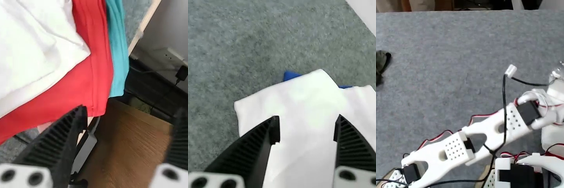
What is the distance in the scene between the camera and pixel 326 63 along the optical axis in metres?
0.320

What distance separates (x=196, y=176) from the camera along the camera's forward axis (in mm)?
74

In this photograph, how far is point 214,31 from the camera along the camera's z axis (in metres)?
0.277

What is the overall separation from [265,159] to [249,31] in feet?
0.787

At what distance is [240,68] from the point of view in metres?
0.272

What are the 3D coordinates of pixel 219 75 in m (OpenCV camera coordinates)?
(-0.090, -0.027, 0.260)

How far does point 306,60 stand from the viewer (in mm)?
310

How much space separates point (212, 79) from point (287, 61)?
0.397ft

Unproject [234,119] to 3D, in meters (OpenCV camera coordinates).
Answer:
(-0.064, 0.034, 0.245)

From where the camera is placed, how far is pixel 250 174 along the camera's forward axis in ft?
0.263

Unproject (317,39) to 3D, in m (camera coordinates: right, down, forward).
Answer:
(0.067, -0.103, 0.332)

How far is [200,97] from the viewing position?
243mm

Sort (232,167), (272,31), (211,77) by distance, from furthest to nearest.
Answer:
(272,31) > (211,77) > (232,167)

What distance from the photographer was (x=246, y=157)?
9.0 cm

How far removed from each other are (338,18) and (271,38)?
0.514 ft

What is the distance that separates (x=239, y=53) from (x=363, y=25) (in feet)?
0.904

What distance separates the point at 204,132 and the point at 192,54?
113 mm

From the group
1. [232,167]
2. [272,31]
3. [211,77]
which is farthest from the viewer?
[272,31]

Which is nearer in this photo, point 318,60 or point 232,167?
point 232,167

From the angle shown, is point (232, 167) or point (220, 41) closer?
point (232, 167)

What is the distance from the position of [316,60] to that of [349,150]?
0.801 ft

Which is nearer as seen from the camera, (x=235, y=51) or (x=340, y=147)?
(x=340, y=147)

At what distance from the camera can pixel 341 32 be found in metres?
0.348
